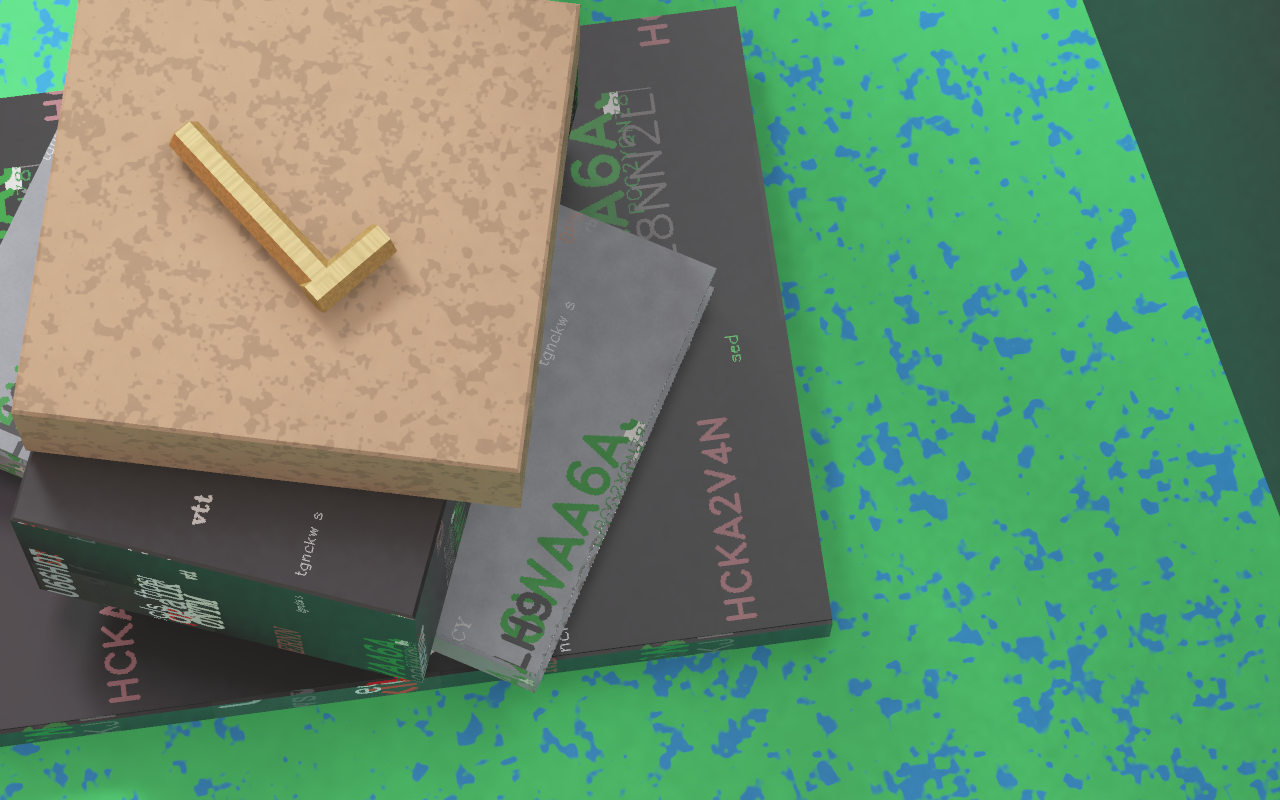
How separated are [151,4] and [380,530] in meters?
0.137

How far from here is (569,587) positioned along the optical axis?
45.22 inches

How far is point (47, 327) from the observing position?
3.481ft

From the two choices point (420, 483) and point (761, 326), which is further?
point (761, 326)

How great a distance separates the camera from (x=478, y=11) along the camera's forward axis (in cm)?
108.6

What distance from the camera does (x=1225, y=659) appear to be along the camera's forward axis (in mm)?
1179

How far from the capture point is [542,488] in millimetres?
1156

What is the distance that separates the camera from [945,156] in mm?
1218

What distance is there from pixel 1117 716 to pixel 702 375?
0.139 meters

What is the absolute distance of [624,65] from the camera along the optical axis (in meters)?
1.207

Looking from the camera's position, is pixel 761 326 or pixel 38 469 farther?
pixel 761 326

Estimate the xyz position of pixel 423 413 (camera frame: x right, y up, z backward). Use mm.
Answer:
(-50, -3, -1057)

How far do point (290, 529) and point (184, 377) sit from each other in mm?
49

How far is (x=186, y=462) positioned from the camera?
3.540 ft

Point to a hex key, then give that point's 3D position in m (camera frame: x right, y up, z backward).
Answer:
[277,226], at (-0.084, 0.040, -1.061)

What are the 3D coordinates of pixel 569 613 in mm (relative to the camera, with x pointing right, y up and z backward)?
(-18, -55, -1163)

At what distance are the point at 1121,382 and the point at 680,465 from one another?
0.121m
